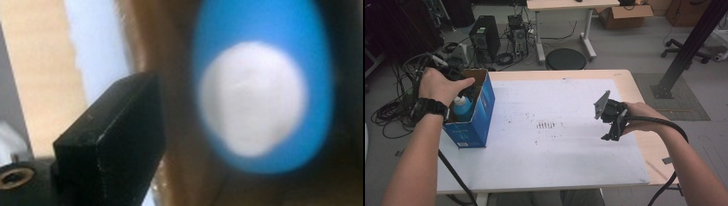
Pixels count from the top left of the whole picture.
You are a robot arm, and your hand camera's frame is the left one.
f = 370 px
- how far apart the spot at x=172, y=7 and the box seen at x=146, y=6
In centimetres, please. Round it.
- 3 cm
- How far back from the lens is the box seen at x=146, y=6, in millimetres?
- 169 mm
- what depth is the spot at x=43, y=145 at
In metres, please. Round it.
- 0.41 m
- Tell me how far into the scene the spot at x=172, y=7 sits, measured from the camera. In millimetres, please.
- 197 mm
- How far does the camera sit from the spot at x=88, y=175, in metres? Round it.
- 0.08 m
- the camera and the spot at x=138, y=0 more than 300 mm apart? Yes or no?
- no
